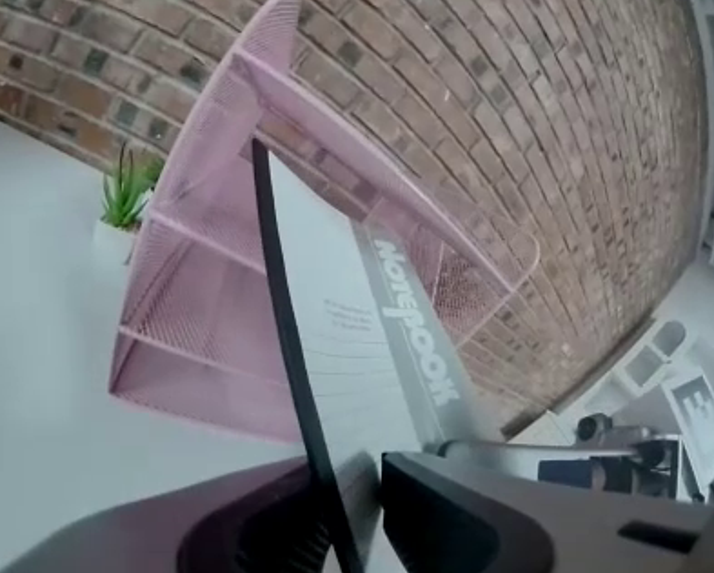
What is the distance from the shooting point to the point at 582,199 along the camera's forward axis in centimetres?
71.4

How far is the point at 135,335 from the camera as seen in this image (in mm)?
134

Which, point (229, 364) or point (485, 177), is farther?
point (485, 177)

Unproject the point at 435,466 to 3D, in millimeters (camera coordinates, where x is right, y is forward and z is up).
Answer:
(26, 77, -59)

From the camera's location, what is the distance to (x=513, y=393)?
52.83 inches

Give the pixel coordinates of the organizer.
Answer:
[208, 253]

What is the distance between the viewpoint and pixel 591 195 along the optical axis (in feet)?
2.351

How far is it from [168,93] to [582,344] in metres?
1.977

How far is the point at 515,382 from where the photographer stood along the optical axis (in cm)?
126.1

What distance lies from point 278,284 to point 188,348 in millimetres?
102

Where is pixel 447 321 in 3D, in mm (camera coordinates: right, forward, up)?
(78, 225, -29)

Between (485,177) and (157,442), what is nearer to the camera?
(157,442)

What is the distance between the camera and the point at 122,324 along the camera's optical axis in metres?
0.130

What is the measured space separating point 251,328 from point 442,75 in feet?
1.855

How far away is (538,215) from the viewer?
704 mm

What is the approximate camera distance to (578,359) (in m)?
1.411

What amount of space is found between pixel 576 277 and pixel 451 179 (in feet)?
2.523
